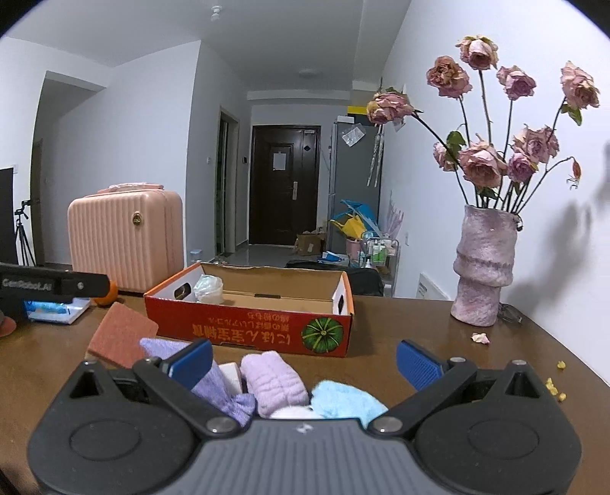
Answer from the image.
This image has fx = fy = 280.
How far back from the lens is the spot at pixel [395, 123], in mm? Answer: 2090 mm.
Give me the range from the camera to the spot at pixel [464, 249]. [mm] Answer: 500 mm.
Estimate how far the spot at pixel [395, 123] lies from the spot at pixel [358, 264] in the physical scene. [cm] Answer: 130.0 cm.
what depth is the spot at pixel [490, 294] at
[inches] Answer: 19.0 in.
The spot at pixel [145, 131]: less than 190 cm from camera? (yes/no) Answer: No.
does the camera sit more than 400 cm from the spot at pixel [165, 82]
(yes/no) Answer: No.
